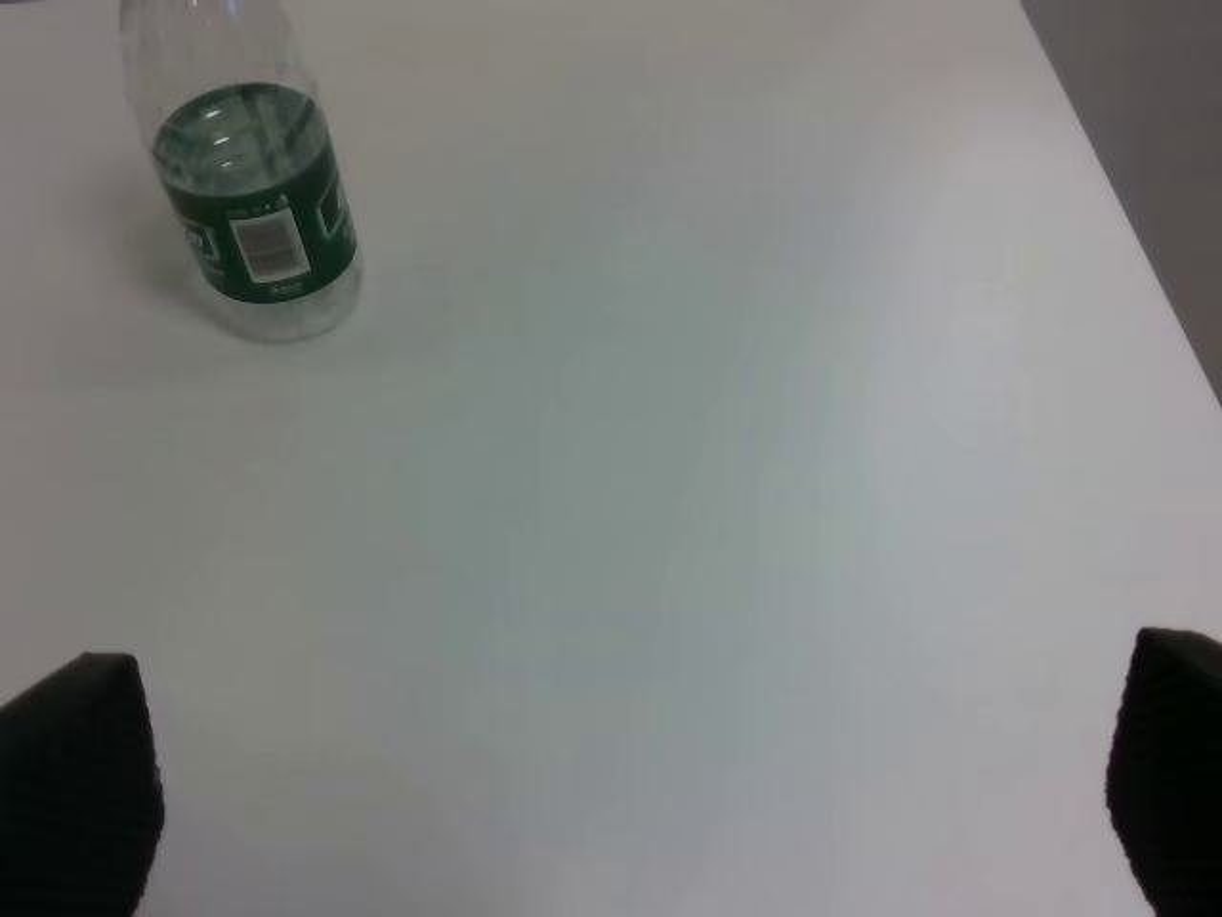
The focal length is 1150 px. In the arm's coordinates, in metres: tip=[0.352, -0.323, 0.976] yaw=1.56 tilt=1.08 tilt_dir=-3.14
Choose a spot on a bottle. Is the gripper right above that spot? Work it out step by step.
Bottle: at (222, 96)
Going straight down, the gripper lands: below the picture
Error right in the picture ~ -0.130 m
Error up in the picture ~ 0.278 m
Picture right, in the arm's axes = (cos(yaw), sin(yaw)) = (cos(1.56), sin(1.56)) = (0.011, 1.000)
Picture up, in the arm's axes = (-sin(yaw), cos(yaw)) = (-1.000, 0.011)
Move = error right * picture right + error up * picture up = -0.130 * (0.011, 1.000) + 0.278 * (-1.000, 0.011) = (-0.279, -0.127) m
Target = tip + move = (0.352, -0.323) + (-0.279, -0.127) = (0.073, -0.450) m
Distance to move = sqrt((-0.279)**2 + (-0.127)**2) = 0.307 m
Lined up (within 0.02 m)? 0.307 >= 0.02, so no
